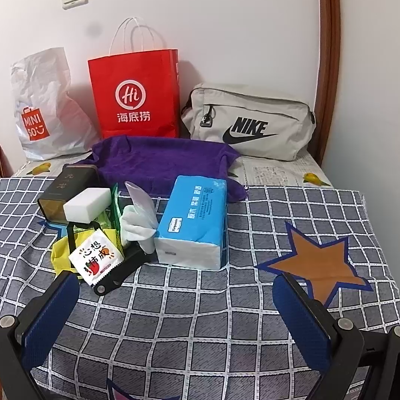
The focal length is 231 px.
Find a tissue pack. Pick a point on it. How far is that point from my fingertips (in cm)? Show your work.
Where the fingertips would meet: at (177, 270), depth ~ 12.9 cm
Tissue pack: at (193, 222), depth ~ 30.9 cm
Ahead = object depth - fingertip depth = 30.9 - 12.9 = 18.0 cm
Right of the fingertips ~ 2.3 cm
Down from the fingertips ~ -1.6 cm
Straight-line distance = sqrt(ahead**2 + right**2 + down**2) = sqrt(18.0**2 + 2.3**2 + (-1.6)**2) = 18.2 cm
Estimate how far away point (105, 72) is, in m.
0.519
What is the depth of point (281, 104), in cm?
52.8
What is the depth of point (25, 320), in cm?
6.2
